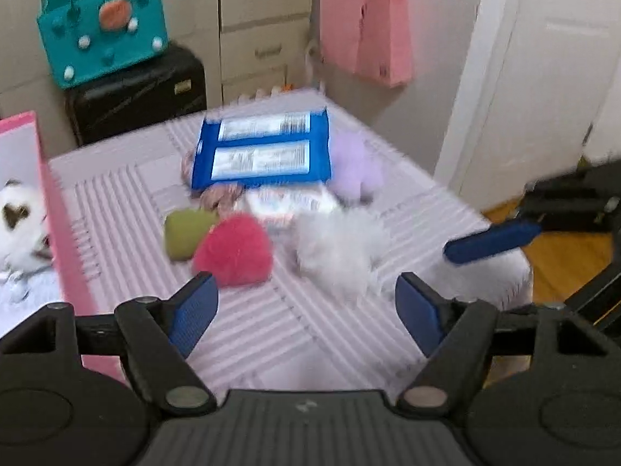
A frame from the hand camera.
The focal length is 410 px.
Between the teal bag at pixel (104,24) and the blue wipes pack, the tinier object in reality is the blue wipes pack.
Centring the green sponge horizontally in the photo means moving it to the right.
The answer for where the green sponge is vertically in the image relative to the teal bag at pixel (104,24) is down.
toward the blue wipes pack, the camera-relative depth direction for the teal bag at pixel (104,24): closer
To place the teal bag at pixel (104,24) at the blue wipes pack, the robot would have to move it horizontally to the right in the image.
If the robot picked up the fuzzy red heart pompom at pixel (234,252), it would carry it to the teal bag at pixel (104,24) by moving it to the left in the frame.
